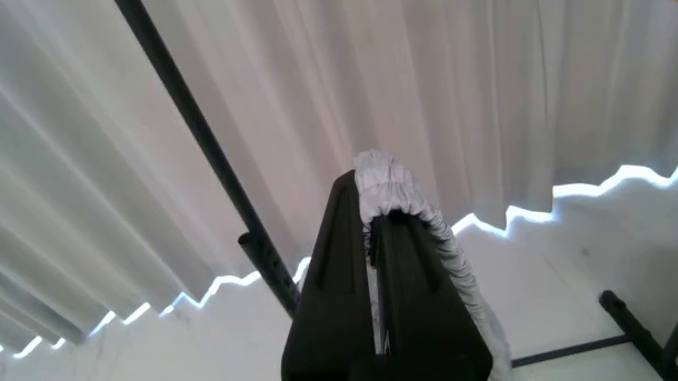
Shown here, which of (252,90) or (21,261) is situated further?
(21,261)

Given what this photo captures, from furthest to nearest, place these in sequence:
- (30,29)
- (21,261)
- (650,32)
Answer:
1. (21,261)
2. (650,32)
3. (30,29)

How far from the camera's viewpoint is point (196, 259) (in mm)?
1414

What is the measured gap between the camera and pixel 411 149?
47.45 inches

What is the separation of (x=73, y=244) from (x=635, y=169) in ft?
6.722

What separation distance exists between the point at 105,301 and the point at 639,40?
2.045 meters

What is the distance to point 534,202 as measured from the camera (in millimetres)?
1328

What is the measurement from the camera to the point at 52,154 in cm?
105.9

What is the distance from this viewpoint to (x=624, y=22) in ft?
3.293

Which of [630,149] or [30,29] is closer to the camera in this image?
[30,29]

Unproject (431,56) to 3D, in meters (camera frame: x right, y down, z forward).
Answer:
(0.264, -0.384, 1.027)

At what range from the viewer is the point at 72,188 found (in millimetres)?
1129

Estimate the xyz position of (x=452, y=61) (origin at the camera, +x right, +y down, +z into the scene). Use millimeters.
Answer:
(329, -373, 1042)

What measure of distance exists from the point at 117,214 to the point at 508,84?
133.7cm

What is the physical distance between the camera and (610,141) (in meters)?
1.245

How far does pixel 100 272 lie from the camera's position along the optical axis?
4.393 ft

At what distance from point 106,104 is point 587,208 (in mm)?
1602

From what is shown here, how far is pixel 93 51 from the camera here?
0.906 m

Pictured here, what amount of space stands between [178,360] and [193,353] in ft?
0.193

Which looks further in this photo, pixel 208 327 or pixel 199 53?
pixel 208 327

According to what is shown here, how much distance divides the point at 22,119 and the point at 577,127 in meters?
1.700

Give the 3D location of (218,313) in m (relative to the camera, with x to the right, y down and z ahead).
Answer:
(-0.473, 0.484, 1.394)

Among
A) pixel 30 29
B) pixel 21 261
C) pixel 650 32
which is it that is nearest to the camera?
pixel 30 29
